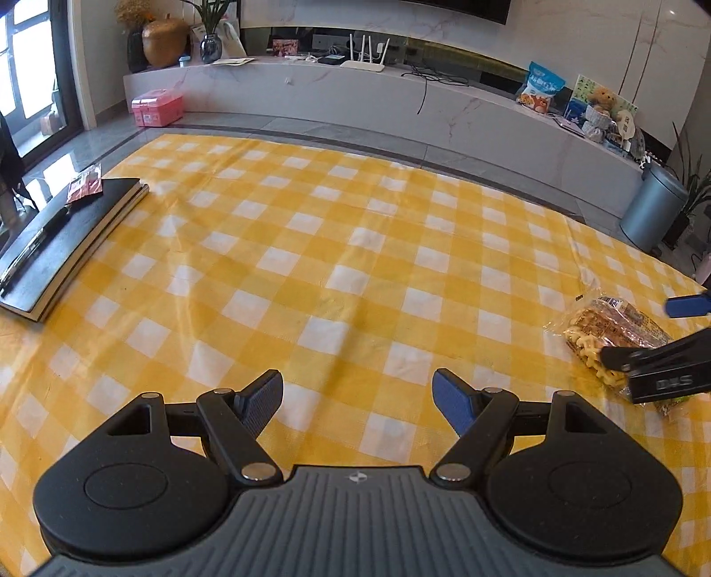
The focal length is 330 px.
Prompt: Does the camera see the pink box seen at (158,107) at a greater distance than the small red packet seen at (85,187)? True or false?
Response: true

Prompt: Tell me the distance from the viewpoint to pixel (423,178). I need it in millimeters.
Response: Close to 389 mm.

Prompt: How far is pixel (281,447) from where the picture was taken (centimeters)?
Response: I'd estimate 17.5 cm.

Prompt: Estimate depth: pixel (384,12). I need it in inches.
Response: About 45.5 in from the camera.

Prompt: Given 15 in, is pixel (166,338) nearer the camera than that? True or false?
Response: true

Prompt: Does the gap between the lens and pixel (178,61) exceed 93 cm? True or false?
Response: true

